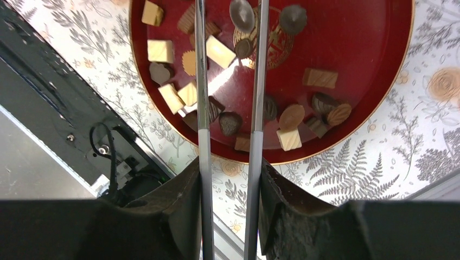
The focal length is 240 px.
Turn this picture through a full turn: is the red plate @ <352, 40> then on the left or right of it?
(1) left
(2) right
2

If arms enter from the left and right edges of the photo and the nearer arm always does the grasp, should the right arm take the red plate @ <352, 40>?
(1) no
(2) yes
2

